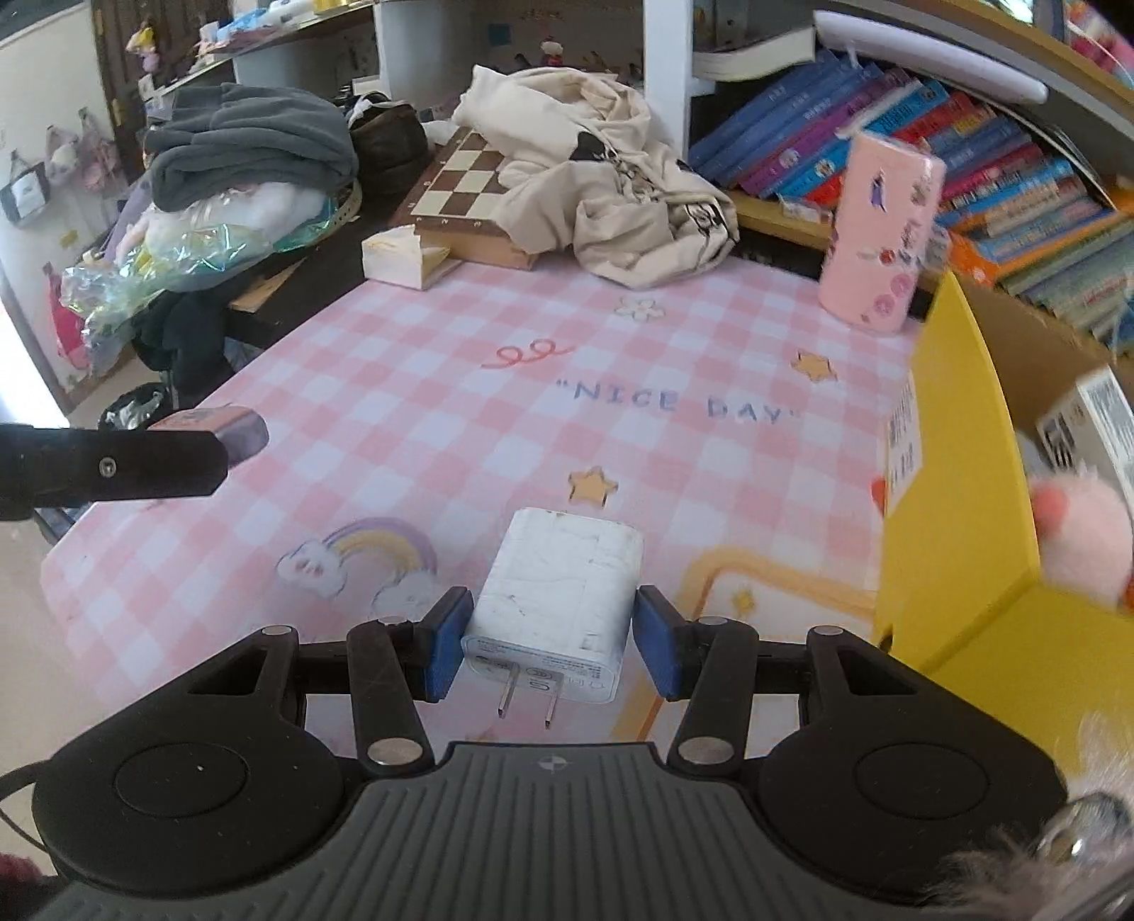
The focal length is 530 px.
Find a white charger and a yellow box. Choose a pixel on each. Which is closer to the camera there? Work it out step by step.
White charger: pixel (559, 603), depth ≈ 12.7 cm
Yellow box: pixel (950, 496), depth ≈ 16.3 cm
Comparison: 12.7 < 16.3
Closer: white charger
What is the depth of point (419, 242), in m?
0.410
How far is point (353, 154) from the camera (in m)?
0.421
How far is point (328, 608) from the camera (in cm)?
22.6
